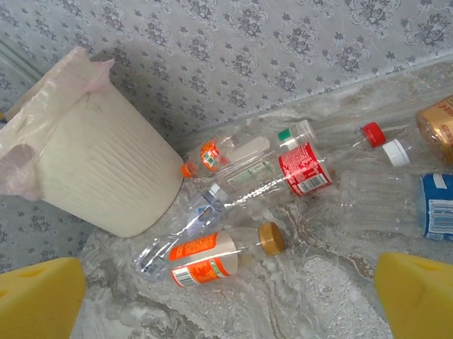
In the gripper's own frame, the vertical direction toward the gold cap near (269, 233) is down.
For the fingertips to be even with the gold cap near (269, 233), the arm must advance 0.21 meters.
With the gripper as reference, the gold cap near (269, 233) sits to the right.
